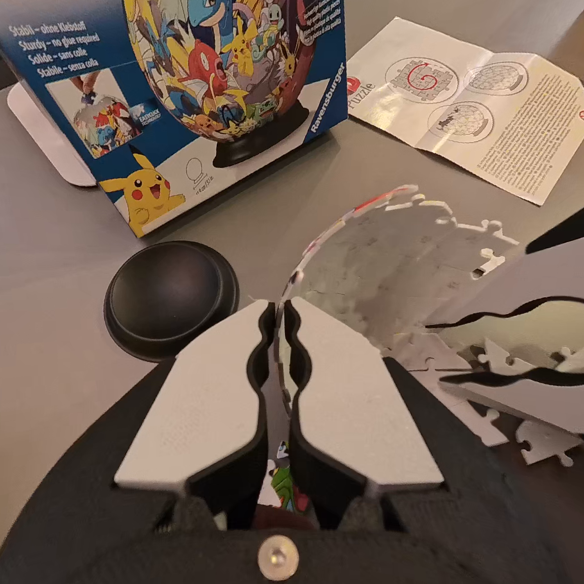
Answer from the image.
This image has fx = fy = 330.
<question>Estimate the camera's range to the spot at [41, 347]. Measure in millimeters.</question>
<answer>207 mm</answer>
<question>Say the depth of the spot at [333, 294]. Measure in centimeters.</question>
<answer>17.6 cm</answer>
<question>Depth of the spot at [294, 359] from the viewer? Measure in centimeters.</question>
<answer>10.0 cm</answer>
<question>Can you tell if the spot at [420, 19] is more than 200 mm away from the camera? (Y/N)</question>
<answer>Y</answer>
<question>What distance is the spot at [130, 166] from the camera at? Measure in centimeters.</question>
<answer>20.5 cm</answer>
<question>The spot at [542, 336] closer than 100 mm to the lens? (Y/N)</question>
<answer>N</answer>
